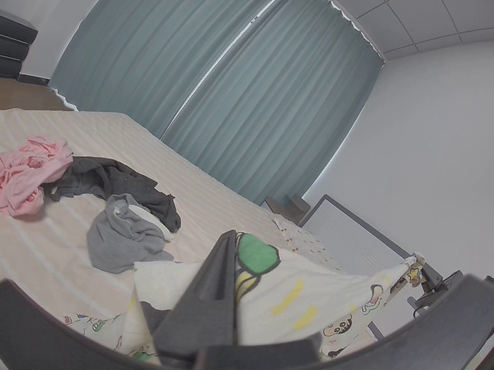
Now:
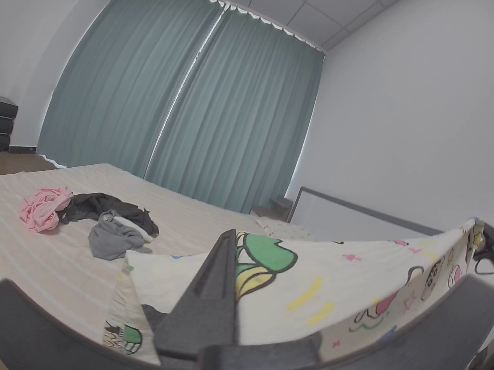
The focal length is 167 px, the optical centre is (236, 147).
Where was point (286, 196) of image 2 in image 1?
[304, 197]
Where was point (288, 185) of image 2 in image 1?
[309, 187]
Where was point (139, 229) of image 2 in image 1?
[160, 226]
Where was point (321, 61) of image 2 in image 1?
[379, 68]
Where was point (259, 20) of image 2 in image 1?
[329, 3]
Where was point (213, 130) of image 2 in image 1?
[252, 107]
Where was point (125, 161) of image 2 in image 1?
[144, 115]
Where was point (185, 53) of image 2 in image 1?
[242, 13]
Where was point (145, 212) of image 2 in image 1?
[170, 197]
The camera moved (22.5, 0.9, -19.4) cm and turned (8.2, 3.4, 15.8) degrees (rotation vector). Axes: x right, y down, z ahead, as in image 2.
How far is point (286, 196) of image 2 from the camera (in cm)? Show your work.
Same point in image 1: (304, 197)
Lens distortion: too large to triangulate
Depth ≈ 195.7 cm
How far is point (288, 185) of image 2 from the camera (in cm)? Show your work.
Same point in image 1: (309, 187)
Lens distortion: too large to triangulate
Depth ≈ 201.7 cm
